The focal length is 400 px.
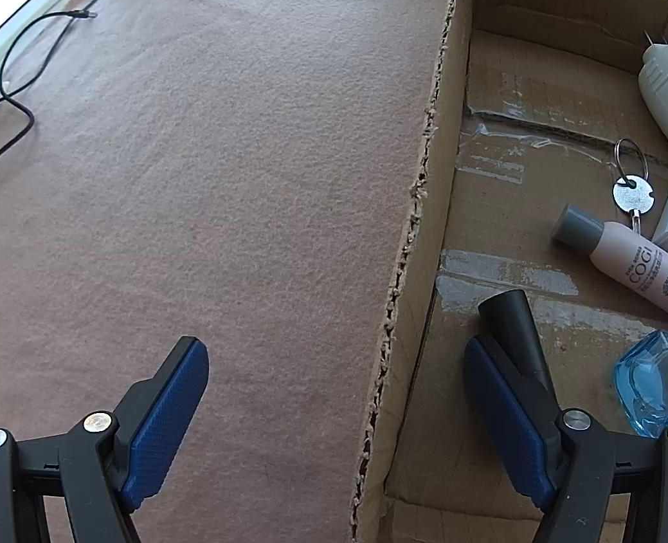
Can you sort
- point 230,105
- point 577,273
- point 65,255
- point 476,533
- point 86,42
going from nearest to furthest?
1. point 476,533
2. point 577,273
3. point 65,255
4. point 230,105
5. point 86,42

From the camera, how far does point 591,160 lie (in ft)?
0.501

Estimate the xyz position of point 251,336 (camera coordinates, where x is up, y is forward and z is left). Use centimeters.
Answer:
(-2.4, 14.2, 3.0)

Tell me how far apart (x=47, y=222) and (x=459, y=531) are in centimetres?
23.2

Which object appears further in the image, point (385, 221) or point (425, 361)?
point (385, 221)

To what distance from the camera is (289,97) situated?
0.188 meters

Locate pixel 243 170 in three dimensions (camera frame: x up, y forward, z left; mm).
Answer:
(45, 172, 40)

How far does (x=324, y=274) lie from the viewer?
0.487ft

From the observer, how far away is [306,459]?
12.3cm

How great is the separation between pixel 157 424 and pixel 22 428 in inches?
4.72

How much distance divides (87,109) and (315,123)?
159 millimetres

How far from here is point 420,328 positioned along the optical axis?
0.117 metres

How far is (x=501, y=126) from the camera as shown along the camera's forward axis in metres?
0.164

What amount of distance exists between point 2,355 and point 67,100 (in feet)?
0.592

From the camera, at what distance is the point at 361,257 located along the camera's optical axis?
0.150 meters

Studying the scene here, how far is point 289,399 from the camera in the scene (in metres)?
0.132

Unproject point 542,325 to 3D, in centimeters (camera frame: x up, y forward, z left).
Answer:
(-2.0, 12.6, -7.3)

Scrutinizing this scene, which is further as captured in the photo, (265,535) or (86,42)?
(86,42)

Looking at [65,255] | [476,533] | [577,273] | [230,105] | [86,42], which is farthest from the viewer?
[86,42]

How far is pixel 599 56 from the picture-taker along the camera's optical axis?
17.6 cm

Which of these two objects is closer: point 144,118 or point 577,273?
point 577,273

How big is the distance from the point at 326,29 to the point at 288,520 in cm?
25.0

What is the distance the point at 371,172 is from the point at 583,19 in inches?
6.50
